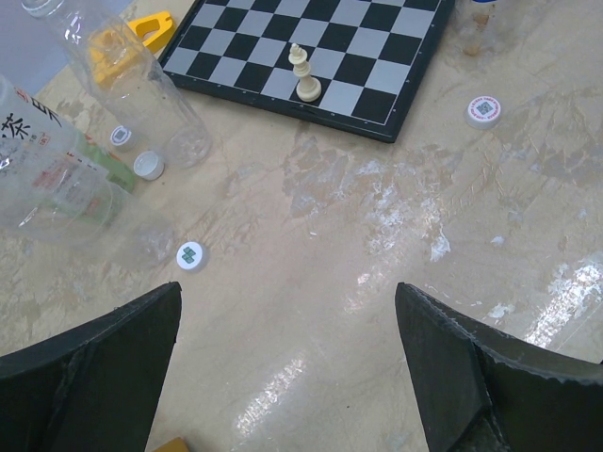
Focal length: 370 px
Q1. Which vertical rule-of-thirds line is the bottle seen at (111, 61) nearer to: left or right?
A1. Left

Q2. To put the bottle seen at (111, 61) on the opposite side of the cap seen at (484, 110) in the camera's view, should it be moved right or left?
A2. Right

